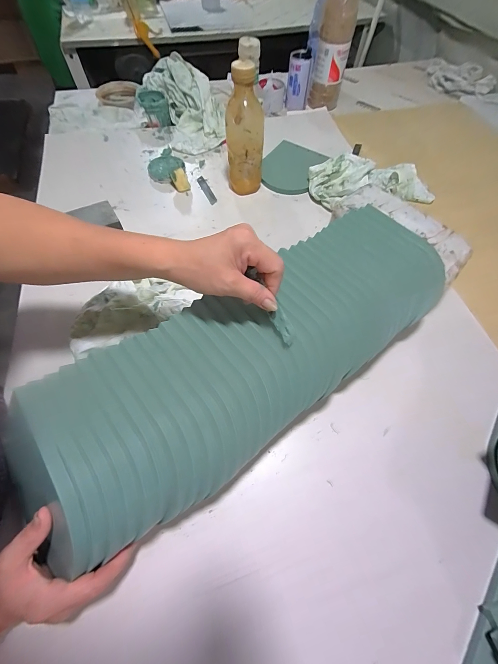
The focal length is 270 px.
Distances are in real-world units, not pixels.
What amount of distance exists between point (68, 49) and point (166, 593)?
168.0cm

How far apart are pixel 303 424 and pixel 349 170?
0.555 meters

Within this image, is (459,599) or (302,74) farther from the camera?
(302,74)

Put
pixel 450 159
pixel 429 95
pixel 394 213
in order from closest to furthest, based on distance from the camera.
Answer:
1. pixel 394 213
2. pixel 450 159
3. pixel 429 95

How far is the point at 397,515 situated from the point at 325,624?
139 millimetres

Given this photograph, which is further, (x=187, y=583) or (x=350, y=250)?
(x=350, y=250)

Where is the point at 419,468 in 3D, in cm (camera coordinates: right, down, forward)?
(22.5, 18.0, 36.0)

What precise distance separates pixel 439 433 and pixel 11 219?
55.7 cm

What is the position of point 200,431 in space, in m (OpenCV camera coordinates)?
(-0.050, 0.102, 0.278)

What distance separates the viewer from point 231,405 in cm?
29.2

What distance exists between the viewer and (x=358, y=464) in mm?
360

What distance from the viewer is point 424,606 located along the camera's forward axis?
0.299m

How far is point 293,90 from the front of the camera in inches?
31.30

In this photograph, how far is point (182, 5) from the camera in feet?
4.071

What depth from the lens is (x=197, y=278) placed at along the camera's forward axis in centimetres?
26.3

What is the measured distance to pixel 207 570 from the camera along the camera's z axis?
304 millimetres

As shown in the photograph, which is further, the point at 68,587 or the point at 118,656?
the point at 118,656

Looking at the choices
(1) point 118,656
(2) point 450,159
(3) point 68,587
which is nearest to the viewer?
(3) point 68,587

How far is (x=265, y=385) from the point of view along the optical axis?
0.985 feet

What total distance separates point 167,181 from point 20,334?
1.430 feet

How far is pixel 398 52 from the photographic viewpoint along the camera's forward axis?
130.3 centimetres

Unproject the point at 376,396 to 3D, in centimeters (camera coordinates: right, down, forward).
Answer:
(19.0, 9.5, 40.5)

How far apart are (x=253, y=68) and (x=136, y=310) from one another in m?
0.437
